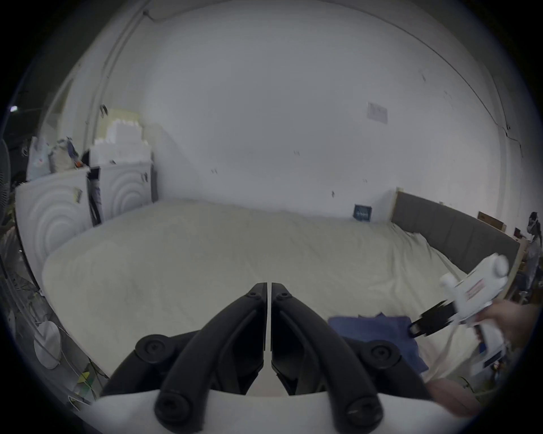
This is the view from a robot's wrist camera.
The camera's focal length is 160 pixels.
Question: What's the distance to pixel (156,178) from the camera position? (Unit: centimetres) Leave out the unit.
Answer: 124.5

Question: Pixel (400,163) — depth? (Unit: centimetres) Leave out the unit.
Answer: 109.5

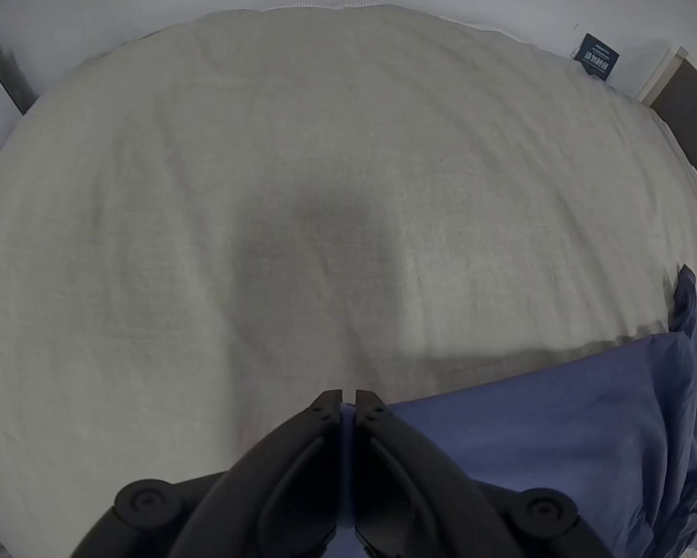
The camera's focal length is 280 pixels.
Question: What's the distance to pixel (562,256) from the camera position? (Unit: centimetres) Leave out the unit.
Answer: 19.3

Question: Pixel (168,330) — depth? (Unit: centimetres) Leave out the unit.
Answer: 15.8

